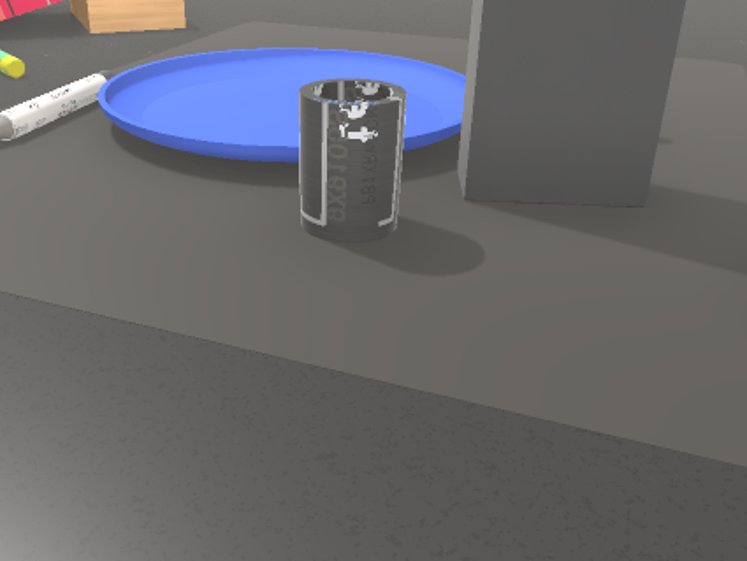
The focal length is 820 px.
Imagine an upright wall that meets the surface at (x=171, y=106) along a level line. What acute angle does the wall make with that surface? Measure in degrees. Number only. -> 90
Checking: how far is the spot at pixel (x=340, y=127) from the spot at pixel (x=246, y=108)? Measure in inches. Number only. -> 6.8
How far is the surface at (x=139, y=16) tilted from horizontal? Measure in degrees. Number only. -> 90
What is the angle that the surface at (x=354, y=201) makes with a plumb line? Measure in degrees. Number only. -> 1
